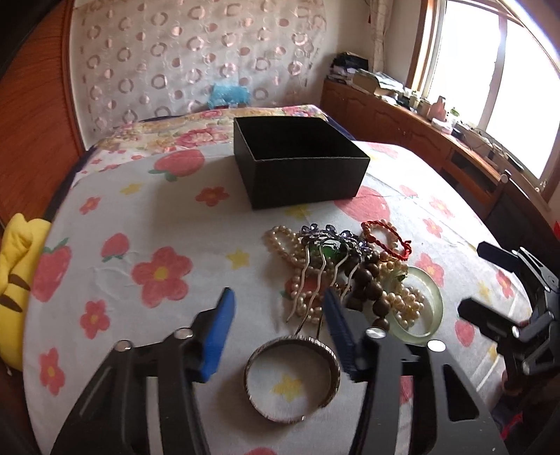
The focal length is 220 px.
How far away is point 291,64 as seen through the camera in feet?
5.066

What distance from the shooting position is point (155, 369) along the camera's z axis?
0.058 m

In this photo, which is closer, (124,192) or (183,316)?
(183,316)

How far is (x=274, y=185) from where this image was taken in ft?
0.644

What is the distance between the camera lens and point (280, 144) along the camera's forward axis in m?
0.283

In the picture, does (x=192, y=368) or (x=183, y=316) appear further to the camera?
(x=183, y=316)

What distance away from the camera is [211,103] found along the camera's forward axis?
1.606 m

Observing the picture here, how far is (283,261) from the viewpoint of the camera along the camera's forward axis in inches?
7.03

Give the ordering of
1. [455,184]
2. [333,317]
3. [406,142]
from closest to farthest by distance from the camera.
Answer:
[333,317], [455,184], [406,142]

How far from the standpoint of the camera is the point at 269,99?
5.835ft

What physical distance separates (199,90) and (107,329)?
81.40 inches

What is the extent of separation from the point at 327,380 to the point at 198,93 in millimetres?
2134

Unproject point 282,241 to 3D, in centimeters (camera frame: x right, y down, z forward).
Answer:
(0.2, 0.3, 19.3)

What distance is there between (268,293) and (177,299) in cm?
7.0

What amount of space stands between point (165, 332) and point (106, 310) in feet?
0.198

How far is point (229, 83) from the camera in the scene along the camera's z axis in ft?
5.155

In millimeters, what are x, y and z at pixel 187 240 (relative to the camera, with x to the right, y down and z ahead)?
(-83, 2, 181)
